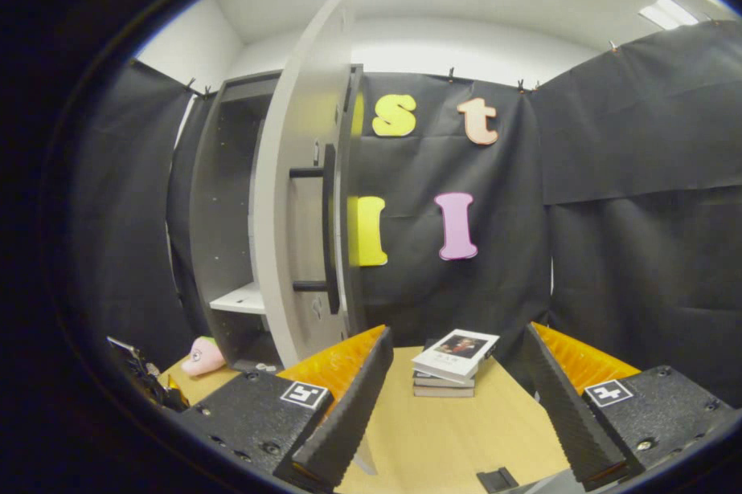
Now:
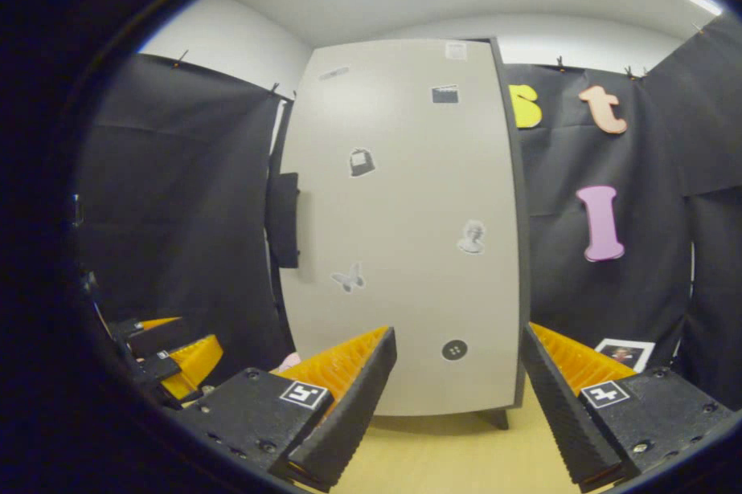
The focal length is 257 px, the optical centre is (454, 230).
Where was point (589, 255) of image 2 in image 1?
[443, 254]
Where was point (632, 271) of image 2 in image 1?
[488, 270]
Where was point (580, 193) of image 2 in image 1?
[437, 199]
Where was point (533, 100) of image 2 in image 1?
[411, 110]
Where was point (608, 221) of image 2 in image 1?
[463, 224]
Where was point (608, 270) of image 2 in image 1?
[465, 268]
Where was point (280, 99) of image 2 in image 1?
[193, 93]
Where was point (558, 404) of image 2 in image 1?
on the gripper
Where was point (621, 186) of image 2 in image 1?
[480, 194]
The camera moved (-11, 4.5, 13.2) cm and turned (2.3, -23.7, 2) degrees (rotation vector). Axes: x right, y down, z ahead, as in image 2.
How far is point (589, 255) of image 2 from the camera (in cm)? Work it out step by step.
Same point in image 1: (443, 254)
Lens distortion: too large to triangulate
Estimated depth ≈ 83.8 cm
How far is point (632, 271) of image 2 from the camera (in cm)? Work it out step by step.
Same point in image 1: (488, 270)
Lens distortion: too large to triangulate
Estimated depth ≈ 81.0 cm
